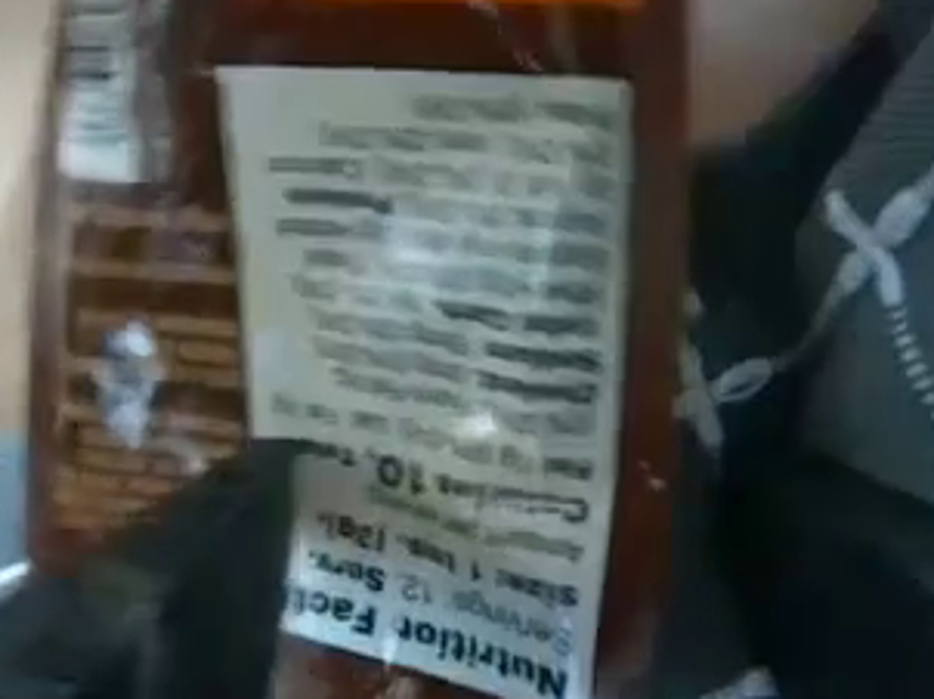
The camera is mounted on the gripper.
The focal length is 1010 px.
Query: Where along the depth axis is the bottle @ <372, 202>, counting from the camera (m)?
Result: roughly 0.100 meters
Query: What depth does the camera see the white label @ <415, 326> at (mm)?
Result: roughly 99 millimeters
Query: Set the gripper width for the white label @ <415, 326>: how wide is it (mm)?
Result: roughly 39 millimeters
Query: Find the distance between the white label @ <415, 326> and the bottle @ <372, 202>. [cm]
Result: roughly 1.3 centimeters
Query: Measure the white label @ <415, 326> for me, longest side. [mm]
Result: roughly 61 millimeters
